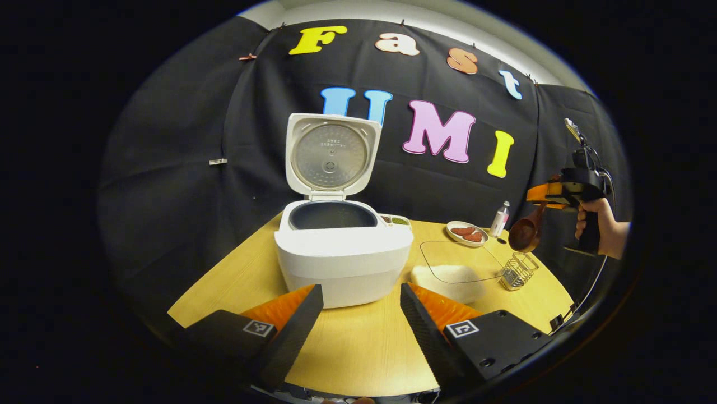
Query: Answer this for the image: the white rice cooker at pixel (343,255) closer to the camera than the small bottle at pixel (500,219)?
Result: yep
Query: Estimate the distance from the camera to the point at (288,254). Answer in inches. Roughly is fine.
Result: 8
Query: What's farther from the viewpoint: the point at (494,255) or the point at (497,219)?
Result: point at (497,219)
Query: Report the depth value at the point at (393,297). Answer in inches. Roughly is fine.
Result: 14
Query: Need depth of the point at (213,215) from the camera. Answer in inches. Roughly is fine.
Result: 26
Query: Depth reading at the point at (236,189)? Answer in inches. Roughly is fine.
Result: 29
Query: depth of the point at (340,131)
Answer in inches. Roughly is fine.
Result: 16
